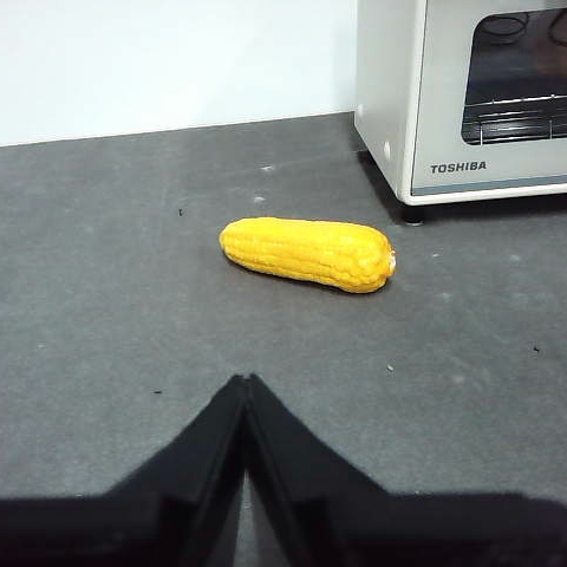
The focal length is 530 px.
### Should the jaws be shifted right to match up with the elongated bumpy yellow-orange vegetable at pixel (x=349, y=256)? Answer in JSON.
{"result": true}

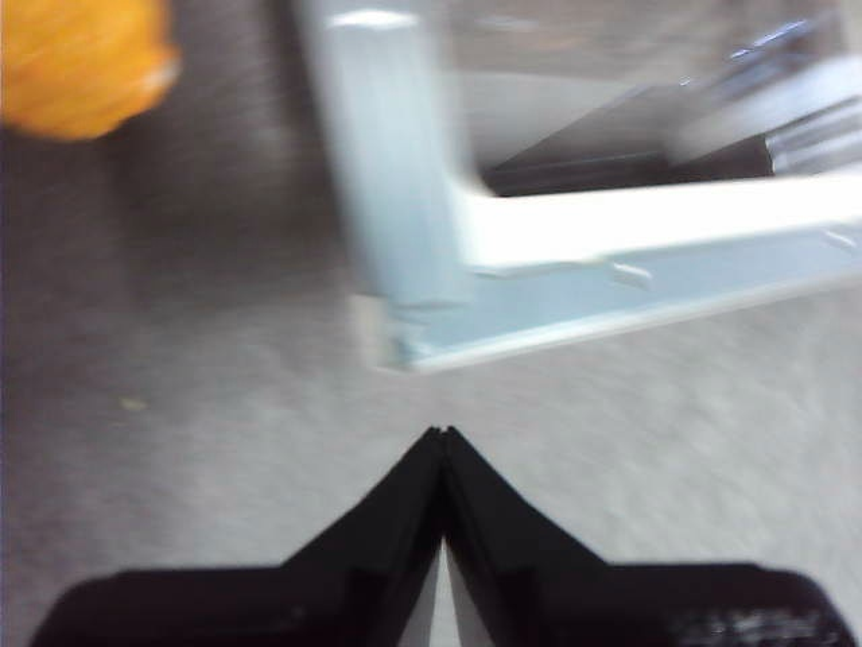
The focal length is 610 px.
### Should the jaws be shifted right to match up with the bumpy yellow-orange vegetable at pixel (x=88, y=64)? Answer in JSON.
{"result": false}

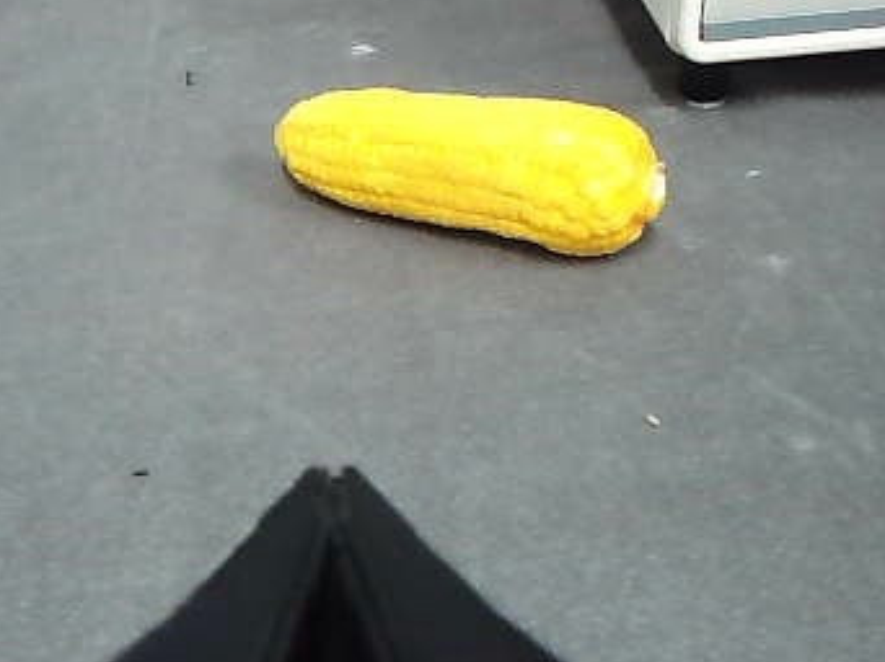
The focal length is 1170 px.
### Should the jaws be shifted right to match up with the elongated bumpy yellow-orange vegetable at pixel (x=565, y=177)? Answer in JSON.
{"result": true}

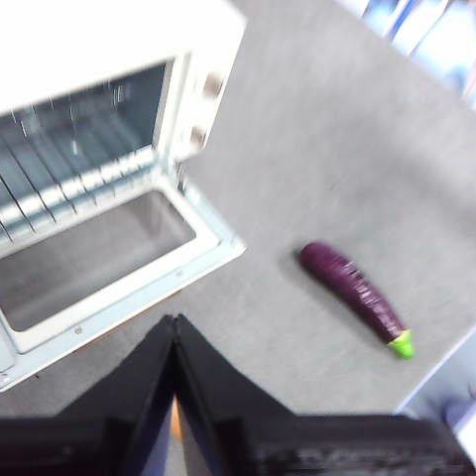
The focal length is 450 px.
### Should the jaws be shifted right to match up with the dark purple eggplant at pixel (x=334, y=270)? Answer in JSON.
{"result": true}

